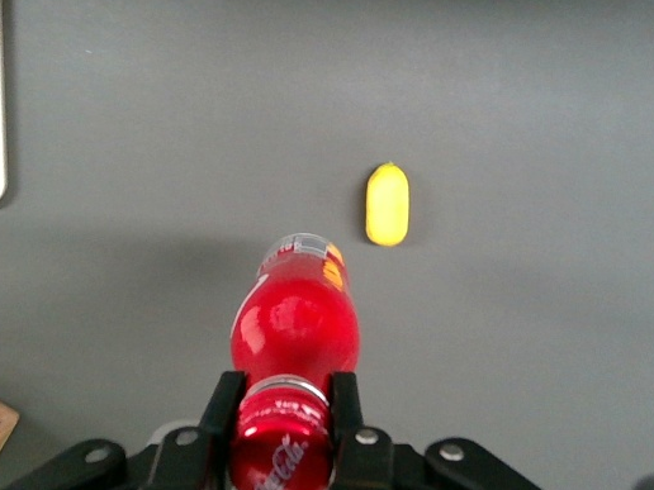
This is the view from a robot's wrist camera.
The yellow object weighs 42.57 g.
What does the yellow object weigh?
The yellow object weighs 42.57 g.

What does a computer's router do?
A router directs data between networks, such as a home network and the internet.

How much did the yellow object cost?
Can't tell from the photo

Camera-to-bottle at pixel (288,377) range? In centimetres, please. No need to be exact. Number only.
14

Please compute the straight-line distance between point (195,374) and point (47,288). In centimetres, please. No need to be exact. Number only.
20

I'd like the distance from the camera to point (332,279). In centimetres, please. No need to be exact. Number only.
20

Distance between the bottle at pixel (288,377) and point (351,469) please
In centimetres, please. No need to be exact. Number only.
4

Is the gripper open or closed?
Closed around a red object

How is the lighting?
Fairly even, with soft shadows

